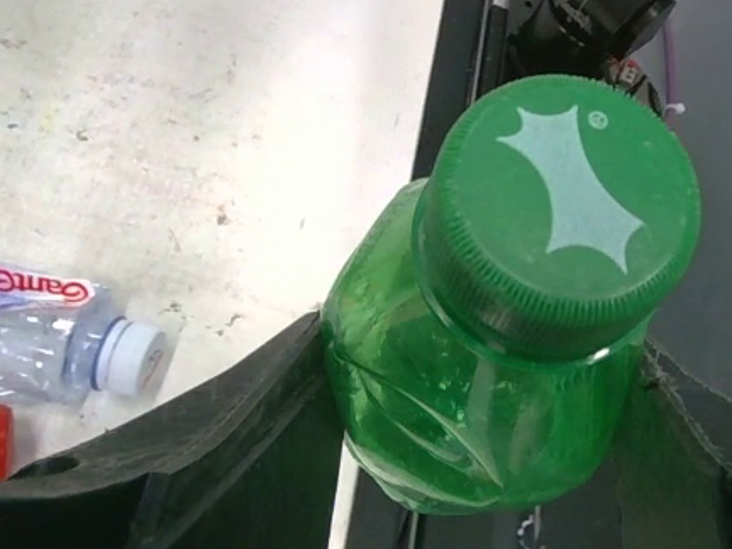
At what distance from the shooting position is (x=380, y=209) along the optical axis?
1.444ft

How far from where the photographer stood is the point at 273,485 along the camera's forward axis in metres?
0.104

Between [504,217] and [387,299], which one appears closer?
[504,217]

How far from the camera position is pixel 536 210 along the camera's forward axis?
0.073 meters

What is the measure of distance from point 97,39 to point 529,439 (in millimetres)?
400

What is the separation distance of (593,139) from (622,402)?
0.182ft

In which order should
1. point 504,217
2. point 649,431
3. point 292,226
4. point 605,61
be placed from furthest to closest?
1. point 605,61
2. point 292,226
3. point 649,431
4. point 504,217

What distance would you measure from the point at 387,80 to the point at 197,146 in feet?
0.426

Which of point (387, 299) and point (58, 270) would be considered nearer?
point (387, 299)

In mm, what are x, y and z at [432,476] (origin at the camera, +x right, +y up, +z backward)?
(11, -33, -122)

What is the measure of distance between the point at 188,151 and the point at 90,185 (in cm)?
5.2

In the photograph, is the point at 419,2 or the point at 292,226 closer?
the point at 292,226

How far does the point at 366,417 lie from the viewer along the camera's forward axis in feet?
0.409

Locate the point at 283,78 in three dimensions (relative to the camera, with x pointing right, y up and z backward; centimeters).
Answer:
(-4.8, 11.9, -45.7)

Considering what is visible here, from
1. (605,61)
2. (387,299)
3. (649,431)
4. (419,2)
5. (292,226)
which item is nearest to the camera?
(649,431)

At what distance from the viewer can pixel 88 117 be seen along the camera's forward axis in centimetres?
41.6

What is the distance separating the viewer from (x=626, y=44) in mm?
409

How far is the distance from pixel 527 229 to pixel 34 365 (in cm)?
30.9

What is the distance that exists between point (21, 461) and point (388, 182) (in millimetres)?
233

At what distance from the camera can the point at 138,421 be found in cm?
9.9

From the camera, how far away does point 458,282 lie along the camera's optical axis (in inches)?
3.10

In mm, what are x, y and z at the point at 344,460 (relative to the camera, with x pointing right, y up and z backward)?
(-9, -93, -381)

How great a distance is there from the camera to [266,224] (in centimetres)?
41.8
